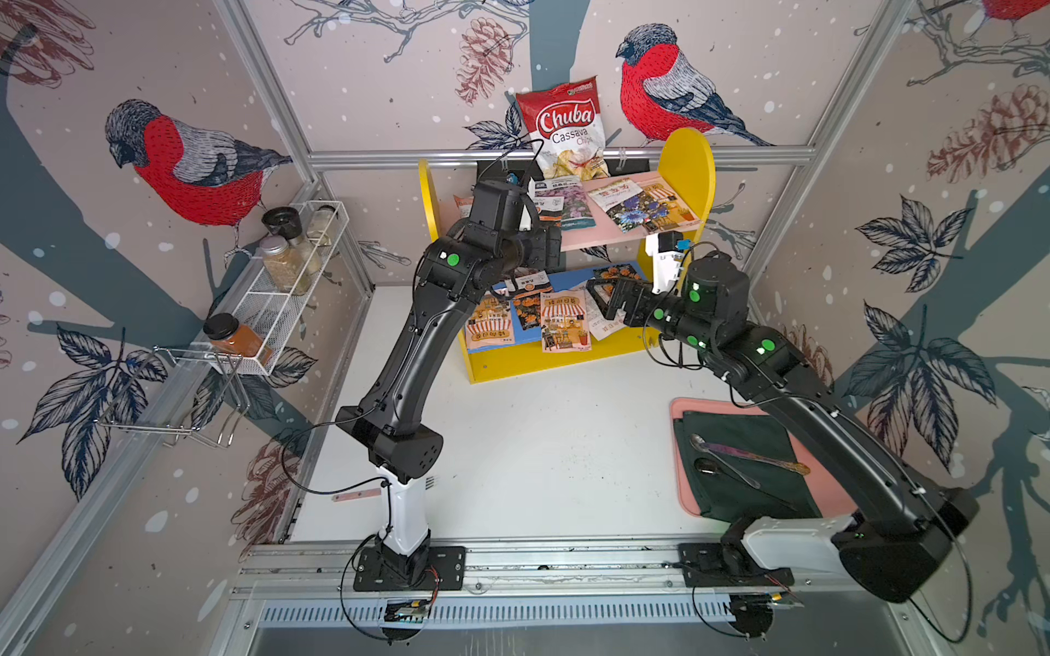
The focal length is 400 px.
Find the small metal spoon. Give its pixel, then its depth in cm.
(753, 485), 83.8 cm
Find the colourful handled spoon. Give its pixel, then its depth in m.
(698, 441), 0.892 m
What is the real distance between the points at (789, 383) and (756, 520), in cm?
34.7
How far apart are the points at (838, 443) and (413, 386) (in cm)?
47.0
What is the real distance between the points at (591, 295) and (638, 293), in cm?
8.2
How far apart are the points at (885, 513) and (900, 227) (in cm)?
60.0
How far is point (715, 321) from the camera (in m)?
0.501
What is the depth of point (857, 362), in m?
0.853
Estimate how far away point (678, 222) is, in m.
0.764
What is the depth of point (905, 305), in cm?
73.6
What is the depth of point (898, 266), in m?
0.751
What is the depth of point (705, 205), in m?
0.739
